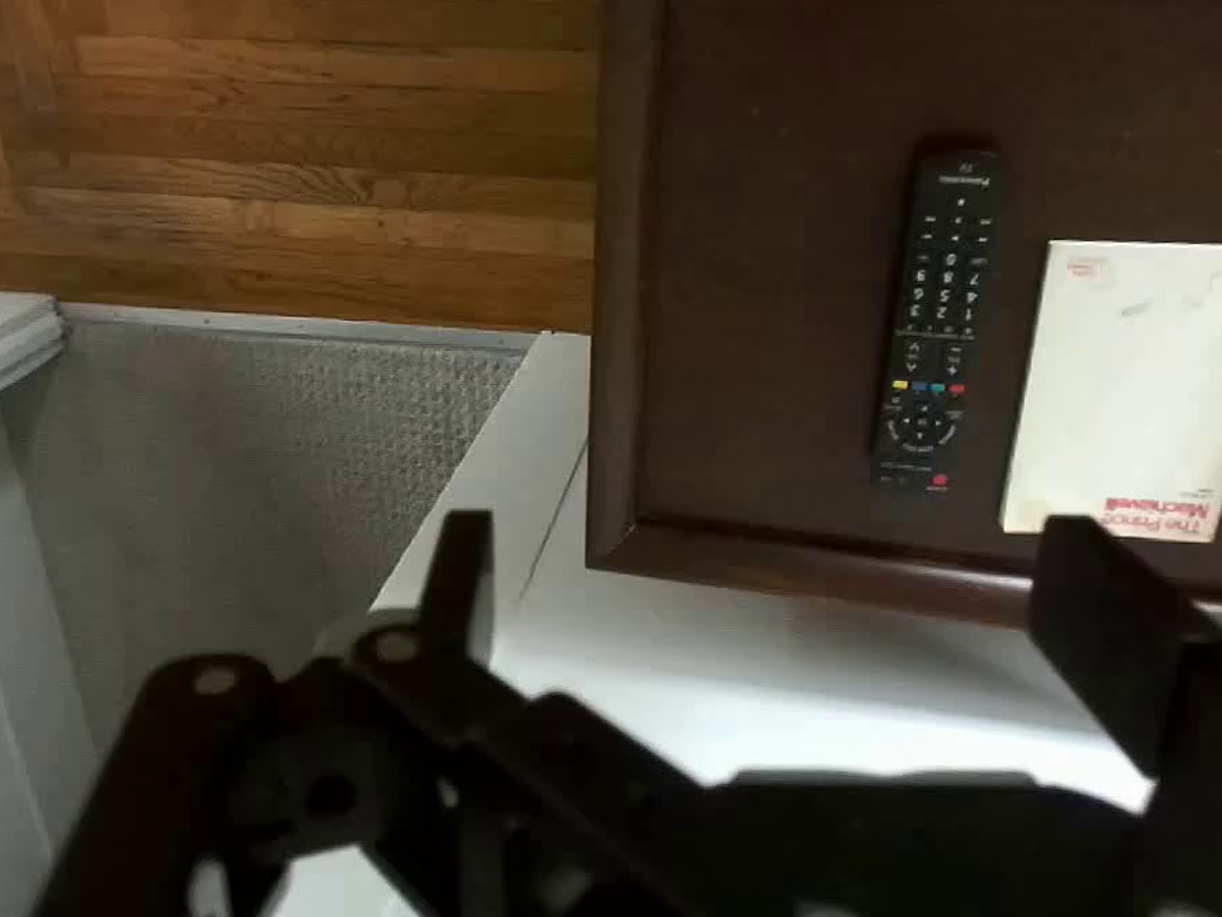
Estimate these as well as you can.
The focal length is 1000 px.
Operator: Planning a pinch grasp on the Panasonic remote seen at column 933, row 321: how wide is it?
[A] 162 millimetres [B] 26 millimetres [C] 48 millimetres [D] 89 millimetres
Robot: [C] 48 millimetres
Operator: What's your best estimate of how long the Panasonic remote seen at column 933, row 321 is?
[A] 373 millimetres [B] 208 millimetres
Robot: [B] 208 millimetres
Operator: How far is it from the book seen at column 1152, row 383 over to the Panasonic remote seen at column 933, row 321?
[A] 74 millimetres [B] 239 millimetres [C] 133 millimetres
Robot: [C] 133 millimetres
